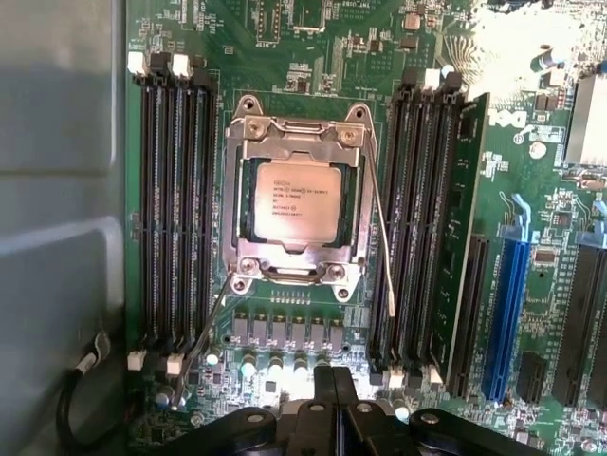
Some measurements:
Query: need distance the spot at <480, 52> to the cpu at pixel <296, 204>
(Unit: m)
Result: Somewhere around 0.120 m.
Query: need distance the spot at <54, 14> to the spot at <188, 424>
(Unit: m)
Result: Somewhere around 0.214 m.
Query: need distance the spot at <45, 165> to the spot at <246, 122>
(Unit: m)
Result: Somewhere around 0.089 m.
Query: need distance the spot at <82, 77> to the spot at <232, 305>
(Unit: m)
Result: Somewhere around 0.130 m.
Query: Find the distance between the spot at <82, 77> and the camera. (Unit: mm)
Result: The camera is 159 mm from the spot at <82, 77>.
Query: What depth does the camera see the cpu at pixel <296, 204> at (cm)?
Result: 19.0 cm, roughly.
